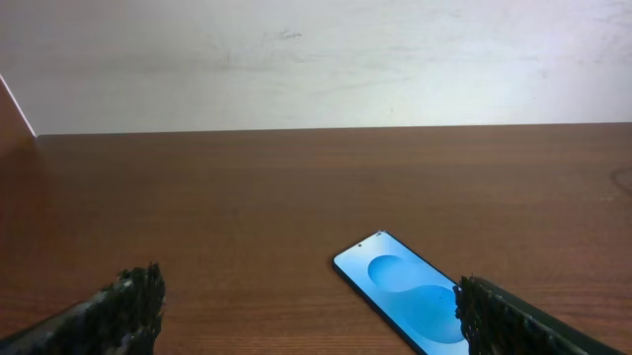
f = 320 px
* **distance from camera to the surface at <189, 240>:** 36.1 centimetres
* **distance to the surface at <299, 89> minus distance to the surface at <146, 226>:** 20.4 centimetres
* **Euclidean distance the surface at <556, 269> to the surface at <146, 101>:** 67.0 centimetres
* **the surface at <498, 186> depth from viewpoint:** 44.2 centimetres
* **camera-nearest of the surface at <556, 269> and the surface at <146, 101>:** the surface at <556, 269>
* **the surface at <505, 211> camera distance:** 39.5 centimetres
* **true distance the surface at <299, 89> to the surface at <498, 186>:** 36.3 centimetres
